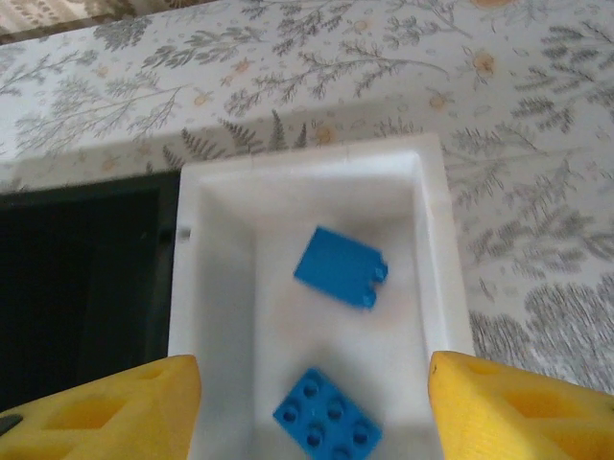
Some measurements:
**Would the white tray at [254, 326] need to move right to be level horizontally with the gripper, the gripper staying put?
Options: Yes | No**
Yes

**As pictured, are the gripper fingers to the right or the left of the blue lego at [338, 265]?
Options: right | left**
left

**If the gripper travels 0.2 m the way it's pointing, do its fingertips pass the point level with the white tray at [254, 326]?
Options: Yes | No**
Yes

